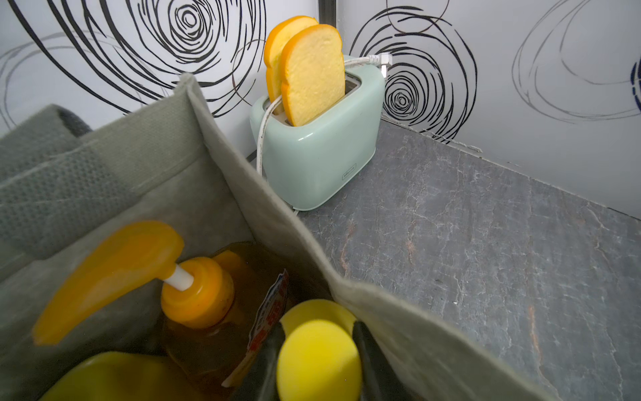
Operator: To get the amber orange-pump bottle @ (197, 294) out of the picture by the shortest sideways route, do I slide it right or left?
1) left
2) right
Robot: 1
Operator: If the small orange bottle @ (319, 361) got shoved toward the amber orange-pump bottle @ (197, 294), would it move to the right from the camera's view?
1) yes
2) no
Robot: 2
